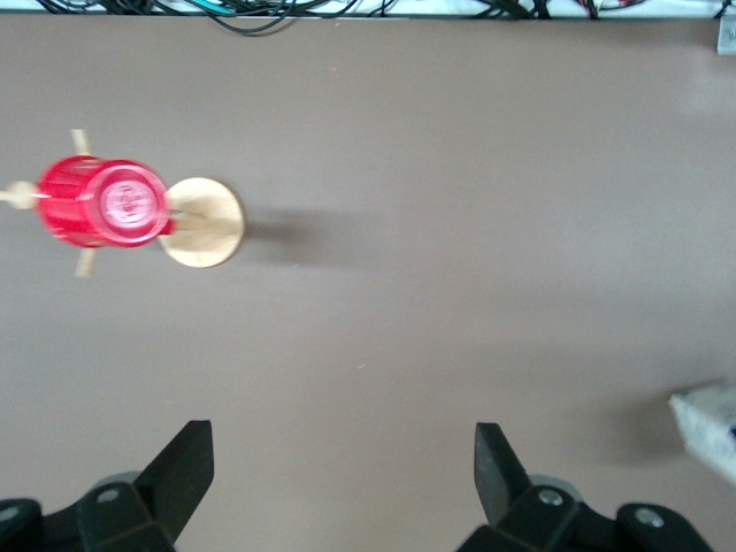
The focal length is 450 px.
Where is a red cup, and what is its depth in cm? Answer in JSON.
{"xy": [100, 202], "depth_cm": 31.6}
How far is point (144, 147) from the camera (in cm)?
62.4
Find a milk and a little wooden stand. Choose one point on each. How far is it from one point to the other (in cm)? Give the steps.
Milk: pixel (707, 419), depth ≈ 50.8 cm
Little wooden stand: pixel (205, 222), depth ≈ 61.3 cm
Offset across the image ≈ 66.1 cm
Depth offset = 61.3 − 50.8 = 10.5 cm
Straight-line distance = √(offset across the image² + depth offset²) = √(66.1² + 10.5²) = 66.9 cm
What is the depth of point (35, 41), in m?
0.630
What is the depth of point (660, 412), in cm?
57.8
